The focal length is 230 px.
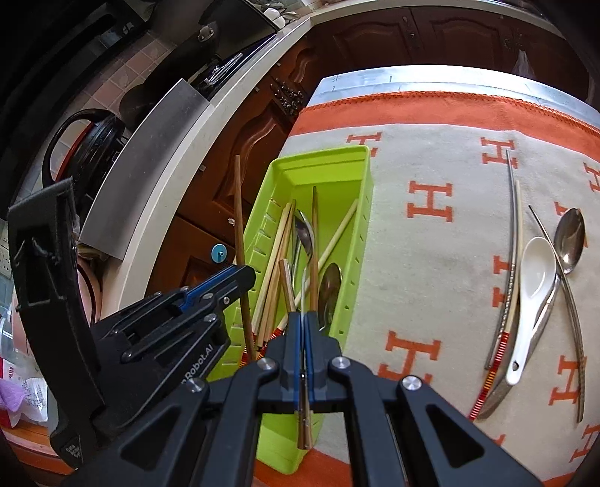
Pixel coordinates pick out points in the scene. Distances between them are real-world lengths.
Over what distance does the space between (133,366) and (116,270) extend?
32.9 centimetres

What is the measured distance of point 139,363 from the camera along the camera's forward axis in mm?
80

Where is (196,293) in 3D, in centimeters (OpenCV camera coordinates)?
(-7.2, 2.4, 14.5)

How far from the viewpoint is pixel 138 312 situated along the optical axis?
0.419 ft

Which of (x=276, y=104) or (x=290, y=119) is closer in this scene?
(x=276, y=104)

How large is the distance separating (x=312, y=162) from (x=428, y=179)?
0.126m

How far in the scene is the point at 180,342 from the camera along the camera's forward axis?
95mm

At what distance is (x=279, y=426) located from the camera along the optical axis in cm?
18.0

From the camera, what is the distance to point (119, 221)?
275mm

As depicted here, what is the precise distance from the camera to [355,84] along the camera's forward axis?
0.320 metres

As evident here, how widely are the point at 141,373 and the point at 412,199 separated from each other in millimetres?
246

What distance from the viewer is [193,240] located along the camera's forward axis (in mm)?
368

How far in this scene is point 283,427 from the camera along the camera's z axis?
178mm

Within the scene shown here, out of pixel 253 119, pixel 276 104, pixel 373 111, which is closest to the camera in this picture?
pixel 373 111

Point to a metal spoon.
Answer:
(569, 239)

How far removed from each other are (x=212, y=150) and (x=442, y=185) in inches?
14.43

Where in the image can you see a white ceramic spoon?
[532, 284]

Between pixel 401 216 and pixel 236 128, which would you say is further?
pixel 236 128

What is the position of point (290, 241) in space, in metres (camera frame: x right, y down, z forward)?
(-0.011, -0.019, 0.252)
